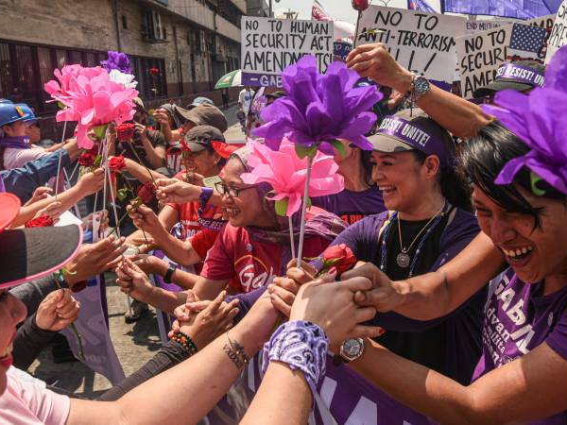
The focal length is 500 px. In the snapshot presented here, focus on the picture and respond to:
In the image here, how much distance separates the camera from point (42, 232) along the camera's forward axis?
1.20 m

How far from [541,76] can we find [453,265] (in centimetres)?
186

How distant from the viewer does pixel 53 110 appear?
1564 centimetres

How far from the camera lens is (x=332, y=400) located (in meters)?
1.91

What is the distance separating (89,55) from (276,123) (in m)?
19.9

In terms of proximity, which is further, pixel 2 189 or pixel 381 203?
pixel 2 189

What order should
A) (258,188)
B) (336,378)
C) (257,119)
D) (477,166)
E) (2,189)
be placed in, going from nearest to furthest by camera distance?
(477,166) → (336,378) → (258,188) → (2,189) → (257,119)

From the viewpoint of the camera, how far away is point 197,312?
2.01 metres

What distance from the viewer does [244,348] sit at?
172cm

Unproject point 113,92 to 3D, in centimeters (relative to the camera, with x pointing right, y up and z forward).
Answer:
(-106, 75, 308)

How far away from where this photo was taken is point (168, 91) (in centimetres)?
2853

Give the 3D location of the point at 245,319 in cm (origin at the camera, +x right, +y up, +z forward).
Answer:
(-14, -38, 176)

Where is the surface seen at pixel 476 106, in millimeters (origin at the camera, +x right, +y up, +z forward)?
(854, 470, 2206)

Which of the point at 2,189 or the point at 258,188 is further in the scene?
the point at 2,189

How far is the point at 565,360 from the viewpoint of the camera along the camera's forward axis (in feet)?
4.16

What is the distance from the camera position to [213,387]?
1645 millimetres

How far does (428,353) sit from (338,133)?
1.08 m

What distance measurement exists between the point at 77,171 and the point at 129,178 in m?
1.44

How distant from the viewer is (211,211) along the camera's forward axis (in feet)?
11.6

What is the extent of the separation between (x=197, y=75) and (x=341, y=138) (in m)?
35.7

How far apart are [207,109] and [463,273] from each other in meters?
4.09

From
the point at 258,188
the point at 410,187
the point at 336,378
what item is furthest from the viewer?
the point at 258,188

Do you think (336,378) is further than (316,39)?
No
